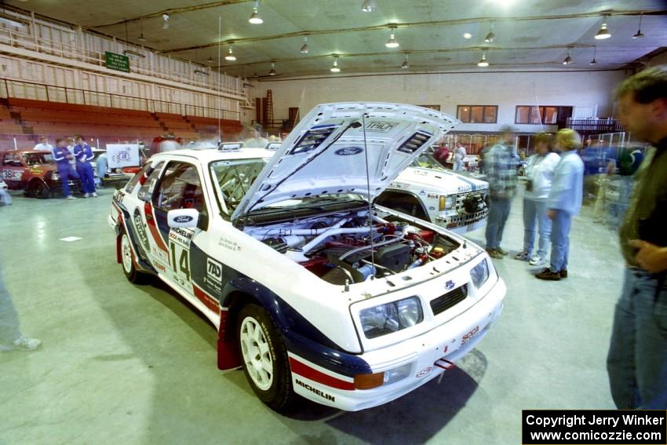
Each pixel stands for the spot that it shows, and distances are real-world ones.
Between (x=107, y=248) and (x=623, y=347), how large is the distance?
583 cm

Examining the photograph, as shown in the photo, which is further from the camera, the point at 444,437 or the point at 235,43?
the point at 235,43

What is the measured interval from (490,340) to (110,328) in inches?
122

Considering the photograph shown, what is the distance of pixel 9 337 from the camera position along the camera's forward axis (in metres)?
2.92

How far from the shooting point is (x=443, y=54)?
17734mm

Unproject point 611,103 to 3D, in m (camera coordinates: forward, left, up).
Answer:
(1.49, -1.07, 0.46)

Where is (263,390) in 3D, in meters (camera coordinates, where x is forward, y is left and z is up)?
(2.22, 0.40, -0.97)

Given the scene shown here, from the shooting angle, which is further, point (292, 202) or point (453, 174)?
point (453, 174)

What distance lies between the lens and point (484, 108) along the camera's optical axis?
21.5 meters

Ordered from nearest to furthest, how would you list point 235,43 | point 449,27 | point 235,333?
1. point 235,333
2. point 449,27
3. point 235,43

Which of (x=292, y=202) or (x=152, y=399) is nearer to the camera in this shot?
(x=152, y=399)

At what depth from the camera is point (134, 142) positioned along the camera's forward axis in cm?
1488

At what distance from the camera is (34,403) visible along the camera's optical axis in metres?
2.28

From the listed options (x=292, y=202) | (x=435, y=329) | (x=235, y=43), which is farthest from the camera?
(x=235, y=43)

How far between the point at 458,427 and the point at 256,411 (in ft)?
3.72

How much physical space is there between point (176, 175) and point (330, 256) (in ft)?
5.78

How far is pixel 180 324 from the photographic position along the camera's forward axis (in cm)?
324

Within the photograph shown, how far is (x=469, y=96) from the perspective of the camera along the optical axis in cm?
2150

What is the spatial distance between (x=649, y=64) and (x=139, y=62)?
2355cm

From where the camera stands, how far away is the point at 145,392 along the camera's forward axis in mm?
2377

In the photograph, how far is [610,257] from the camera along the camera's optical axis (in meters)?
5.41

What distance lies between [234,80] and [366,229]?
24921mm

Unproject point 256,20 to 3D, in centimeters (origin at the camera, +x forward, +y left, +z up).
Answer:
(1095, 219, 571)
